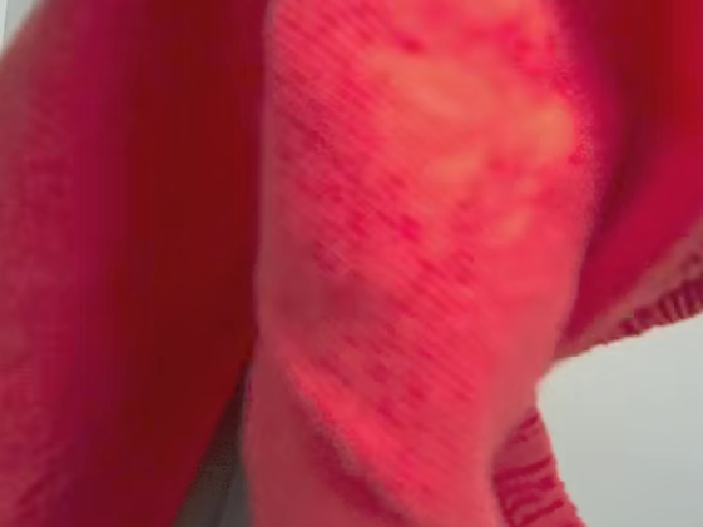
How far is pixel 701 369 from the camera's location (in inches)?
20.85

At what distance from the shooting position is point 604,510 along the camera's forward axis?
593mm

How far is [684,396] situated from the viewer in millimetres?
540

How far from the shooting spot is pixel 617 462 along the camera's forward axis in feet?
1.891
